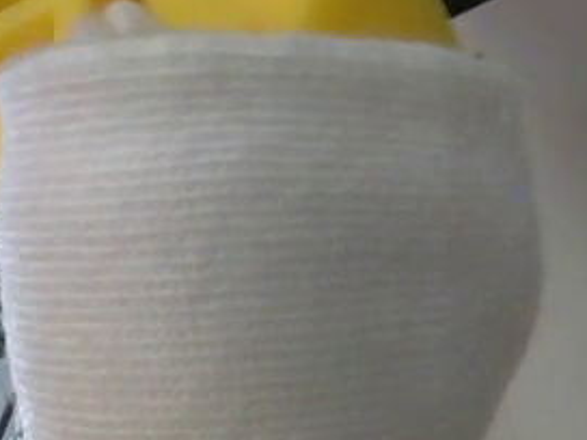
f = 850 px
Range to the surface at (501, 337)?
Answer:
Around 64 mm.
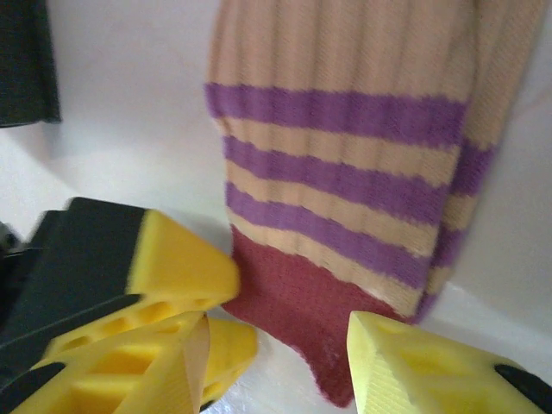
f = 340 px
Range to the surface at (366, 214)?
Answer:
Around 102 mm.
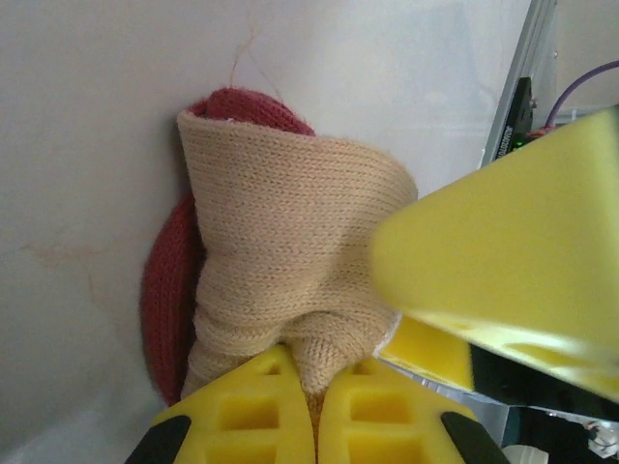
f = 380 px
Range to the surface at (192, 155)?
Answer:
Around 83 mm.
